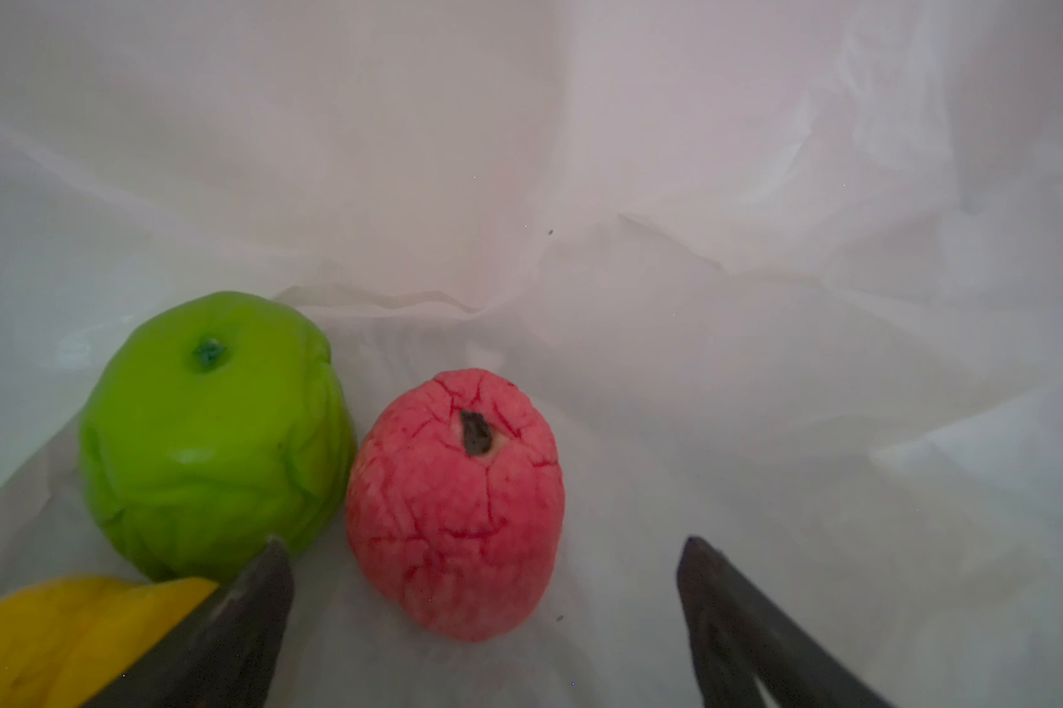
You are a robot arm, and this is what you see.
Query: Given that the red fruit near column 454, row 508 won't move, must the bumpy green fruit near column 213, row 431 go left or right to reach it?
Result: Right.
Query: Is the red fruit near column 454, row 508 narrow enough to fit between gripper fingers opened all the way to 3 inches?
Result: Yes.
